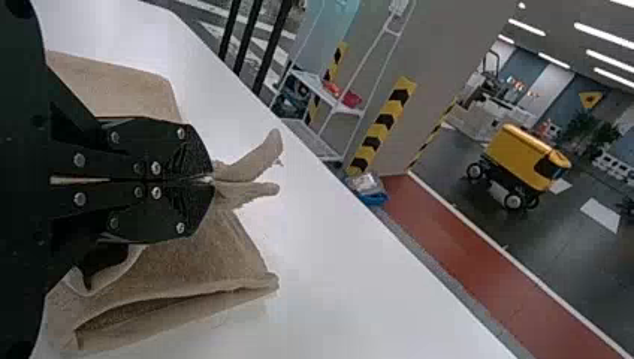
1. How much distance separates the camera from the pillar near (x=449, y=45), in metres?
The pillar near (x=449, y=45) sits about 2.11 m away.
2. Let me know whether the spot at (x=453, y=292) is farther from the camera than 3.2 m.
no
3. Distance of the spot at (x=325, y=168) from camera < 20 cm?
no
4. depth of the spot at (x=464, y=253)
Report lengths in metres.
Close to 2.29 m.
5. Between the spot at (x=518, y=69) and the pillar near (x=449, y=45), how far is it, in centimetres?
I get 768 cm.
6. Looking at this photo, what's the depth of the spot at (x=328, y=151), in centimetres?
It's roughly 246 cm from the lens.
